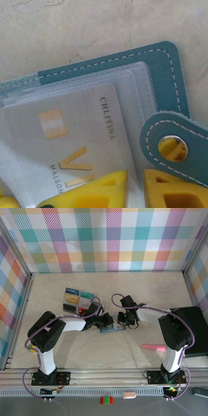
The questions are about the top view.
the card holder at column 163, row 63 from gripper fingertips (millimetres): 51
the grey-white card at column 52, row 132 distance from viewpoint (millimetres): 88
the grey-white card at column 52, row 132 offset left or right (millimetres; count right as positive): -34
